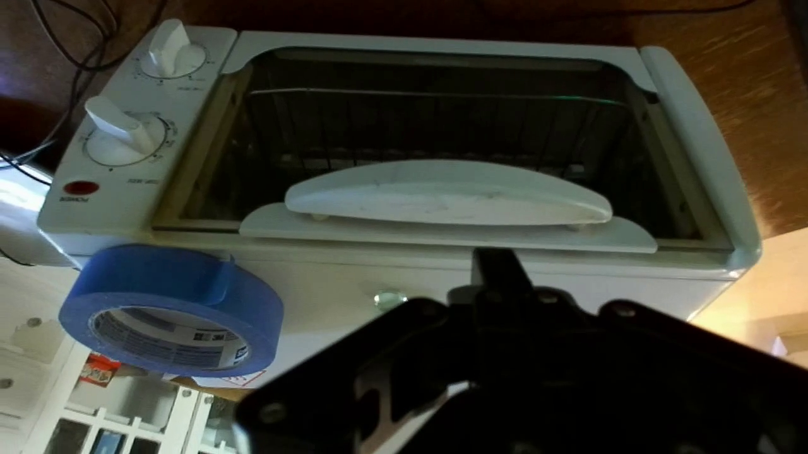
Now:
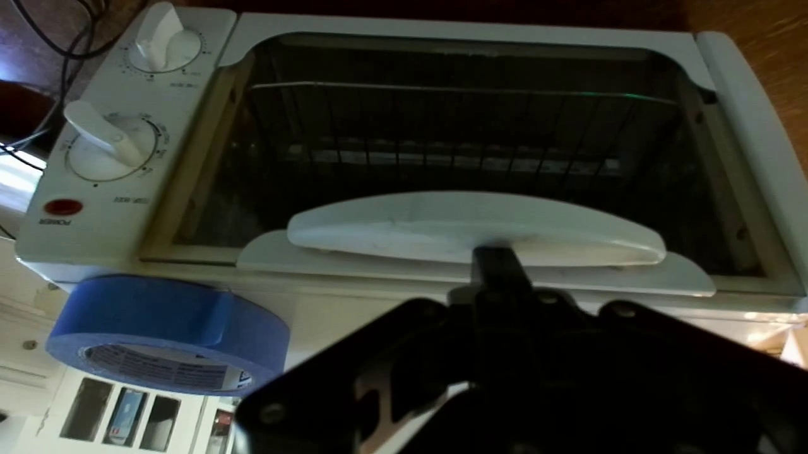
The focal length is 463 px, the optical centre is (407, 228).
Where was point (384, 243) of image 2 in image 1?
[370, 205]
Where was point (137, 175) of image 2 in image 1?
[148, 161]
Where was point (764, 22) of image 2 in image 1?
[699, 40]
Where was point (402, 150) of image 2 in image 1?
[386, 156]
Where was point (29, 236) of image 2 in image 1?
[51, 212]
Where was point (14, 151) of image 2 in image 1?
[18, 164]
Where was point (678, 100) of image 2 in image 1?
[627, 103]
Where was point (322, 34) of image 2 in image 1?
[314, 49]
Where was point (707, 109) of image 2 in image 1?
[651, 108]
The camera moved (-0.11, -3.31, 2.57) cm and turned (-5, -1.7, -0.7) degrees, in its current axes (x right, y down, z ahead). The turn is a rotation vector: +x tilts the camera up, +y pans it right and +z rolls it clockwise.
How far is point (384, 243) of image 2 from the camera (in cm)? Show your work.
In image 1: (370, 205)
Lens distortion: small
Without the rotation = (370, 205) rotated by (5, 1.7, 0.7) degrees = (384, 164)
Shift in y = 164 - 243 = -79 px
Pixels from centre = 164 - 228 = -64 px
Depth = (focal length × move down - pixels from centre × move ahead) / shift = (463 × (-3.31) - (-64) × 2.57) / (-79) = (-1532.53 - (-164.48)) / (-79) = -1368.05 / (-79) = 17.3 cm
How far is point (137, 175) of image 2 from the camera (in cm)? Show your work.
In image 1: (148, 161)
Lens distortion: small
Without the rotation = (148, 161) rotated by (5, 1.7, 0.7) degrees = (163, 117)
Shift in y = 117 - 175 = -58 px
Pixels from centre = 117 - 228 = -111 px
Depth = (focal length × move down - pixels from centre × move ahead) / shift = (463 × (-3.31) - (-111) × 2.57) / (-58) = (-1532.53 - (-285.27)) / (-58) = -1247.26 / (-58) = 21.5 cm
